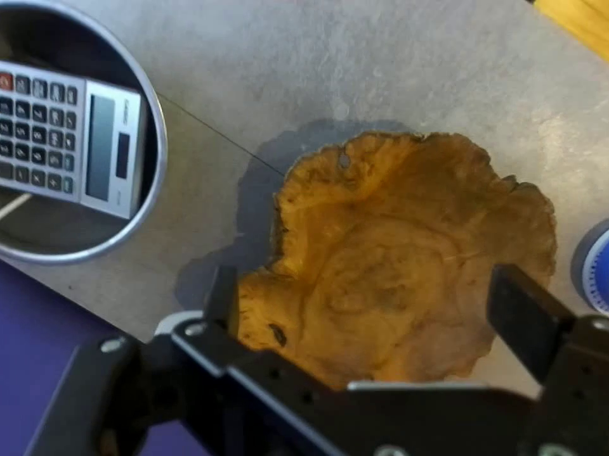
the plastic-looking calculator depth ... 35.1cm.
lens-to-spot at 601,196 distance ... 43.9cm.
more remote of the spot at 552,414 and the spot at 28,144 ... The spot at 28,144.
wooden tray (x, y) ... 387,266
